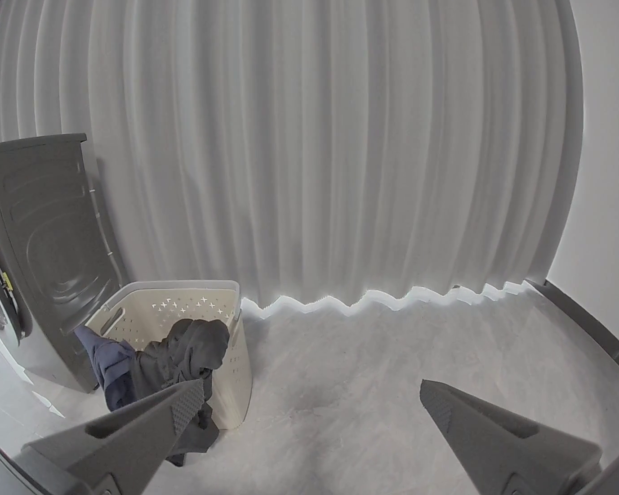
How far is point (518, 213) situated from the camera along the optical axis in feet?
2.969

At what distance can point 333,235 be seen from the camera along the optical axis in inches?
36.92

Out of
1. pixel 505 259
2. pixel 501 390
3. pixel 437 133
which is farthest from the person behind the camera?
pixel 505 259

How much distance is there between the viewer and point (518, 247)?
972mm

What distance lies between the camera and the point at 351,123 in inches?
30.32

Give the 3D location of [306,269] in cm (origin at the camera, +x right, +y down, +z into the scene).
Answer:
(-1.3, 8.9, 96.8)

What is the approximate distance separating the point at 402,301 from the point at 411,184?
54.1 centimetres

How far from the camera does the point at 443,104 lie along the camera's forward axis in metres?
0.746

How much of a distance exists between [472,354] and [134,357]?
106.4 centimetres

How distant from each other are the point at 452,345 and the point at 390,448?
496 millimetres

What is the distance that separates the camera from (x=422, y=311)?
100.2 cm

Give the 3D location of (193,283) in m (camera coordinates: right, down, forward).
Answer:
(-0.319, 0.095, 0.604)

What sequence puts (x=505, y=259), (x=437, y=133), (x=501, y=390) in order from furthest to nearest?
(x=505, y=259), (x=437, y=133), (x=501, y=390)

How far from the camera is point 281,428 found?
1.752 feet

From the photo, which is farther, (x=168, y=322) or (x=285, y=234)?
(x=285, y=234)

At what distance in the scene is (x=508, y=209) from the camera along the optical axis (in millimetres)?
892

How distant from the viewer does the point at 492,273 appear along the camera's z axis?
1047 millimetres

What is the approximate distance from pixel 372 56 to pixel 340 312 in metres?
1.002

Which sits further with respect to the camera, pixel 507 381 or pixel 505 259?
pixel 505 259

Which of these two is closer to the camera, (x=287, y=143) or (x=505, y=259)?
(x=287, y=143)

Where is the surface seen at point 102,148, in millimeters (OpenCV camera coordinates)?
(-827, -417, 714)

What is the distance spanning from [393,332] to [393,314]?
0.390 feet

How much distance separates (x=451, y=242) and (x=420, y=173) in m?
0.353
